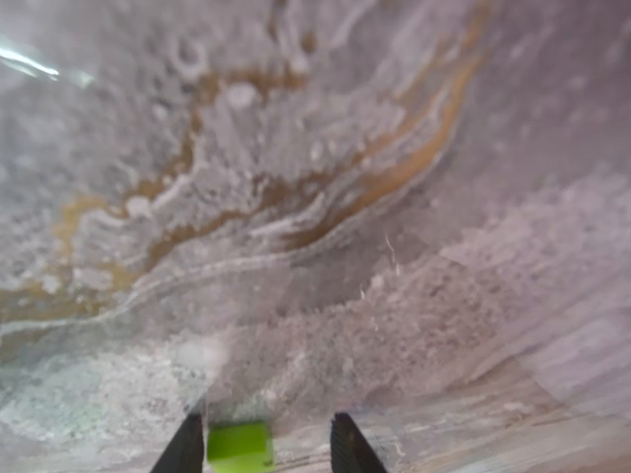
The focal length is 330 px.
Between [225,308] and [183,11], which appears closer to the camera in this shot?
[183,11]

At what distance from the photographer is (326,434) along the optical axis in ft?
0.37

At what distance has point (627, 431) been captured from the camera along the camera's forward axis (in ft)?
0.53

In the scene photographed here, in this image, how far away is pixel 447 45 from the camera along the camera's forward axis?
38 mm

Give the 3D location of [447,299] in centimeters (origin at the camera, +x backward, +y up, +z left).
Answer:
(-7.1, -1.2, -2.6)

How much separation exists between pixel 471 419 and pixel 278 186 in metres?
0.12

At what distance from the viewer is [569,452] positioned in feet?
0.57

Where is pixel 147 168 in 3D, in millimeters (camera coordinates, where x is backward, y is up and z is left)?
(-39, 8, 21)

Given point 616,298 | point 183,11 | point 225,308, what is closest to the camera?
point 183,11

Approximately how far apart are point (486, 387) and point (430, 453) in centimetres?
5.9

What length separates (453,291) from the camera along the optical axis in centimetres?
6.9

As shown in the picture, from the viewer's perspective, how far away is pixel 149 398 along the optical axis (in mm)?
77

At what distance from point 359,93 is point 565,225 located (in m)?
0.04

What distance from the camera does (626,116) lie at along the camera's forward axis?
5.0cm

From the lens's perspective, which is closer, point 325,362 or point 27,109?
point 27,109

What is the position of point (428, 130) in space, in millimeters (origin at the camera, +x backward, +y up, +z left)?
(-45, 13, -14)

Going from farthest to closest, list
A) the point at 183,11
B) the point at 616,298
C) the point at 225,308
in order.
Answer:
the point at 616,298 → the point at 225,308 → the point at 183,11

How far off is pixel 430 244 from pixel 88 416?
3.58 inches

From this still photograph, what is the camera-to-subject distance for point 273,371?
0.257 feet

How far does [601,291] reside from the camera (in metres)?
0.08

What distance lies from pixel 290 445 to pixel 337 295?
0.256 feet

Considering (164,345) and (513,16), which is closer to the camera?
(513,16)

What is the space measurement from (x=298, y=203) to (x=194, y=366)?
0.152ft
